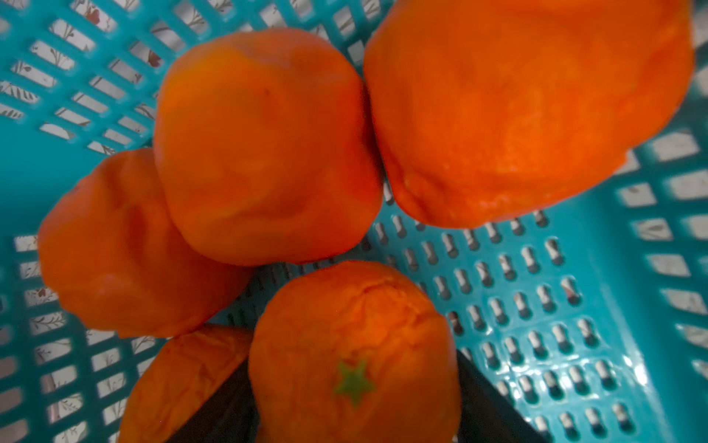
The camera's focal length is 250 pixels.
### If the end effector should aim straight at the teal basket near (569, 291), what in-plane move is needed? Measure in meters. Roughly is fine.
0.08 m to the right and 0.02 m up

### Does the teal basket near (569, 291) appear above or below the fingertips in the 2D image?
Above

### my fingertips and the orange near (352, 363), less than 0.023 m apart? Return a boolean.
False

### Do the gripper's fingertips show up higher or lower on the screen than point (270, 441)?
Higher

